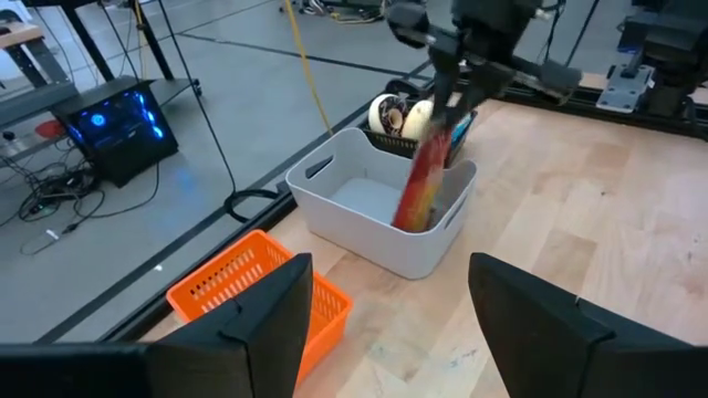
Q1. By how much should the gripper move forward to bring its tips level with the grey bin at (347, 191), in centimetres?
A1. 39.0 centimeters

Q2. Side offset from my fingertips to the grey bin at (347, 191), in centimetres?
A2. left by 2.5 centimeters

